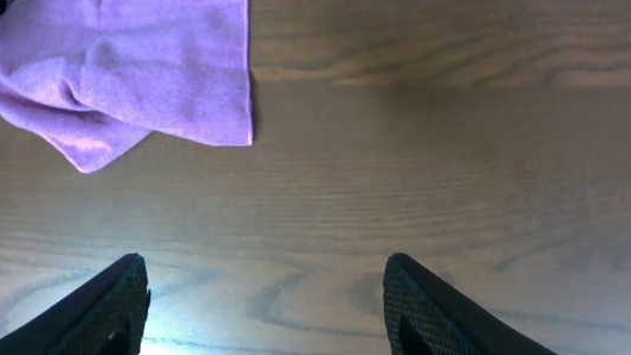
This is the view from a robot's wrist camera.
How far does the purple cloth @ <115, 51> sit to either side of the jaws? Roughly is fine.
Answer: 5 inches to the left
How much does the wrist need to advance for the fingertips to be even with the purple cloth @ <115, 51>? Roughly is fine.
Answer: 11 inches
